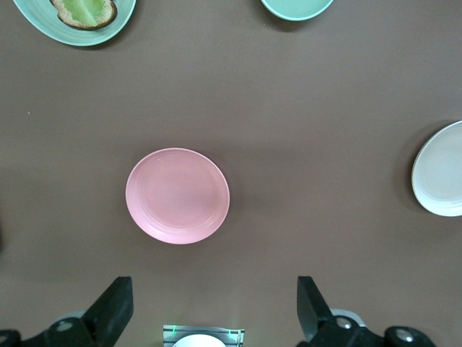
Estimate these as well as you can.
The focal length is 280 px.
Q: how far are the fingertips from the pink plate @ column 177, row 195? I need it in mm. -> 409 millimeters
